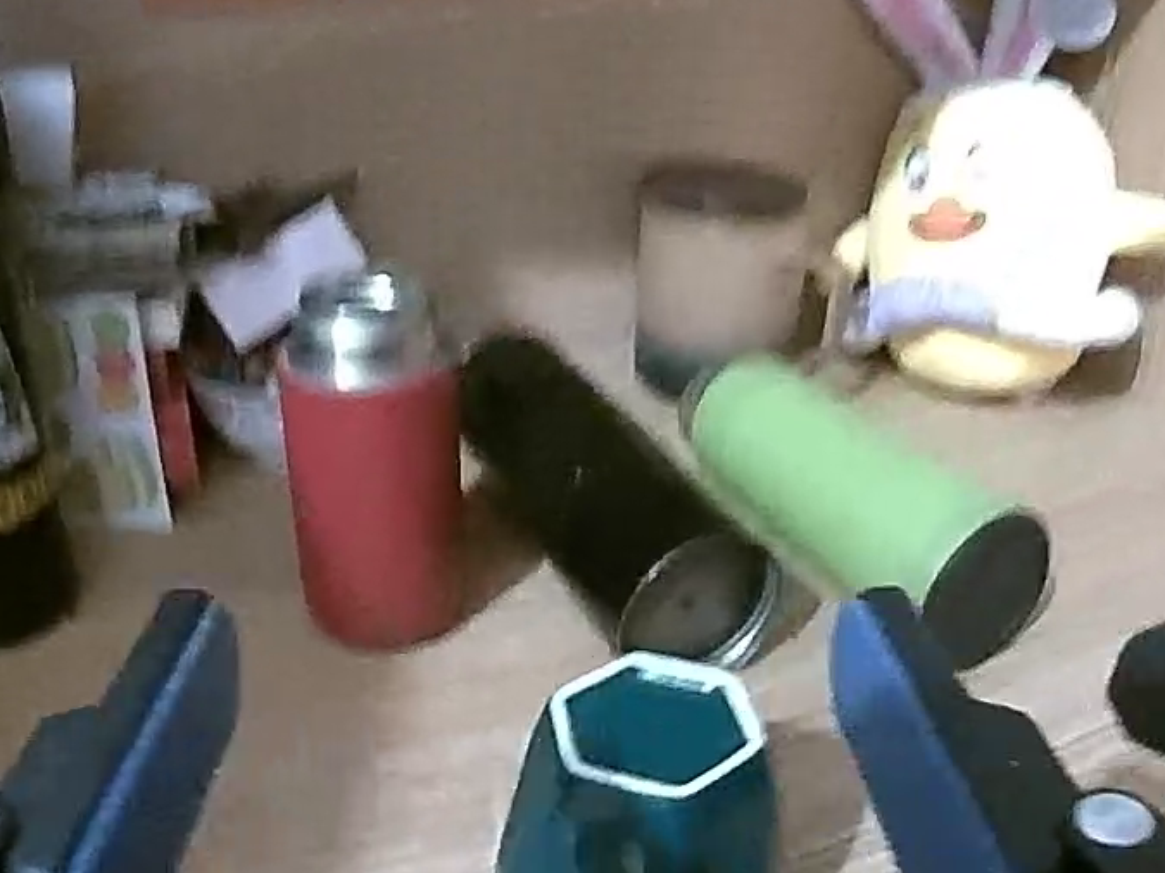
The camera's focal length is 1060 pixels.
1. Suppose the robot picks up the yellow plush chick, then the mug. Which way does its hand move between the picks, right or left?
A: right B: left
B
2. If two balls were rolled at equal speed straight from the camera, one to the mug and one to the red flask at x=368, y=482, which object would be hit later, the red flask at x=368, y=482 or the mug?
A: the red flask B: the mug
B
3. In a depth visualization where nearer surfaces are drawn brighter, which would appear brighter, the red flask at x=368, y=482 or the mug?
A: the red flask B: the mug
A
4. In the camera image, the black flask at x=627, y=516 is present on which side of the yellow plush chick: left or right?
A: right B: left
B
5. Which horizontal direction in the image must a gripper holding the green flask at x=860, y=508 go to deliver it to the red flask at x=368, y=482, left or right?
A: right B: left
B
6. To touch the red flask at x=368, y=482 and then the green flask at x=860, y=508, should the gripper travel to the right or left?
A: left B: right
B
